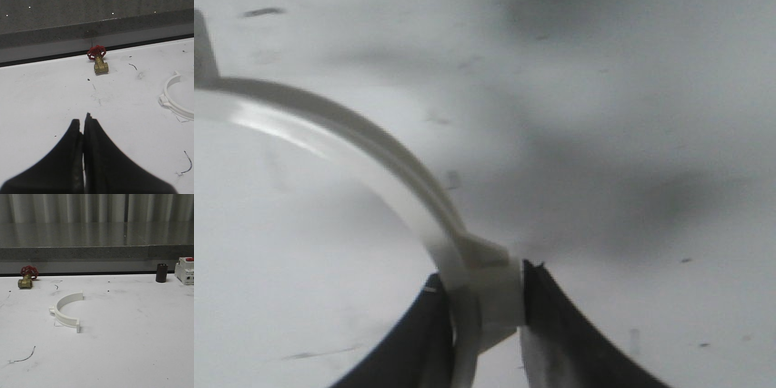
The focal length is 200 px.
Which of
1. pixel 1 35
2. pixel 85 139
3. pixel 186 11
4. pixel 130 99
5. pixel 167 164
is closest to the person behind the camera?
pixel 85 139

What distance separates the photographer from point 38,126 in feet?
1.291

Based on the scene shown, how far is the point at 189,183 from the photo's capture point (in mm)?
316

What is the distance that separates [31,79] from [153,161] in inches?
13.40

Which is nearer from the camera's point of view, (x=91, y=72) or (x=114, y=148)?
(x=114, y=148)

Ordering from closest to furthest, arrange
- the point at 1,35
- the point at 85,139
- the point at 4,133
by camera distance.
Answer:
1. the point at 85,139
2. the point at 4,133
3. the point at 1,35

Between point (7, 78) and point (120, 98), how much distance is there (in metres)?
0.294

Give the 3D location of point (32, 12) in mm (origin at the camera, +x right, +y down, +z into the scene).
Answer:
(-188, -244, 558)

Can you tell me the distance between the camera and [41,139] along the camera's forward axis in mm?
373

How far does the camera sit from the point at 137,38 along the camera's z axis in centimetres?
57.6

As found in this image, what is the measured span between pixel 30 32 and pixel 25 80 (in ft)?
0.403

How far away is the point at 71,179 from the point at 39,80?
1.496 ft

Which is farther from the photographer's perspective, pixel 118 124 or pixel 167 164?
pixel 118 124

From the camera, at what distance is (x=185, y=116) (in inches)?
15.75

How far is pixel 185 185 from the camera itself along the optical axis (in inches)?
12.37

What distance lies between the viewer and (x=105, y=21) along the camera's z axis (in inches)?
19.96

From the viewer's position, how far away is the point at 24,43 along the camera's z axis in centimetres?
50.6

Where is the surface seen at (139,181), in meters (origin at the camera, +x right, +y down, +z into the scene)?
(0.013, 0.026, 0.063)

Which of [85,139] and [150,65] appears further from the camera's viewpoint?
[150,65]

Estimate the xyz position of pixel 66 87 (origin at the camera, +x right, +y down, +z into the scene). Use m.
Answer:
(-0.073, -0.024, 0.474)

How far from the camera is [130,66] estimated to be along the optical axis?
0.521 meters

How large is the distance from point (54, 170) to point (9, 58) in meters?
0.535

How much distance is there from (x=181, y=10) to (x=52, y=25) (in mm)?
340
